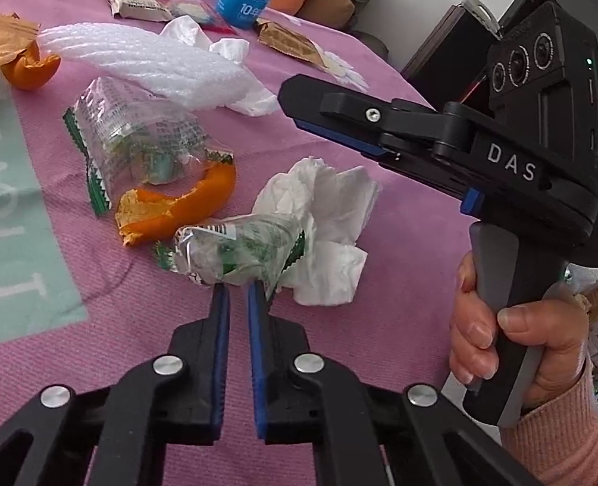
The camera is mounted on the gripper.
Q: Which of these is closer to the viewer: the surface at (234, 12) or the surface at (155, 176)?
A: The surface at (155, 176).
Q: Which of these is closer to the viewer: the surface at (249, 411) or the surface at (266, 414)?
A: The surface at (266, 414).
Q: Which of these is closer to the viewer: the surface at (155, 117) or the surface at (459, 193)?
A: The surface at (155, 117).
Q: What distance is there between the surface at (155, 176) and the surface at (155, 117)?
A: 2.8 centimetres.
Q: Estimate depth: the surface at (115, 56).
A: 14.9 centimetres.
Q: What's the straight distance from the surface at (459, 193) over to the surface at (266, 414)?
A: 14.8 centimetres.
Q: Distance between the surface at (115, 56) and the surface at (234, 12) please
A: 23.2 centimetres.
